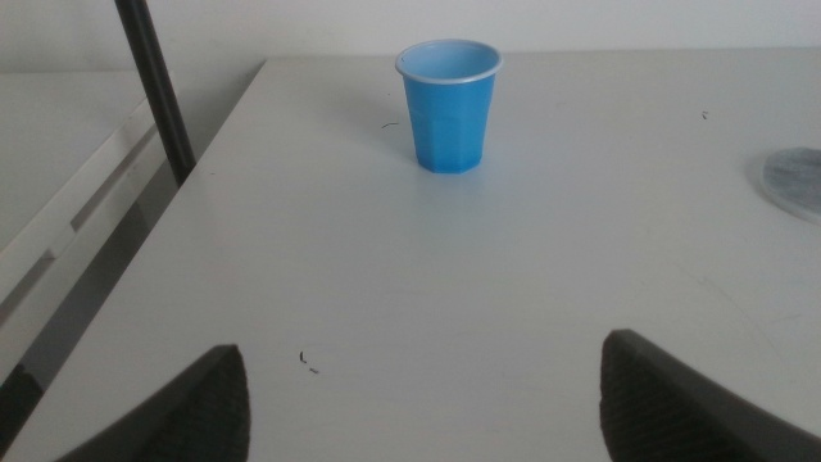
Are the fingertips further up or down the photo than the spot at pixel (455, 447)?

In the photo, the fingertips appear further up.

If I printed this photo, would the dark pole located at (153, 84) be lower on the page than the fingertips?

No.

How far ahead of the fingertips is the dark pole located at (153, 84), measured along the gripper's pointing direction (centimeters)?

Around 31.8 cm to go.

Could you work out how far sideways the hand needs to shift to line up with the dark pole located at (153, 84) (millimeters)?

Roughly 182 mm to the left for the dark pole located at (153, 84).

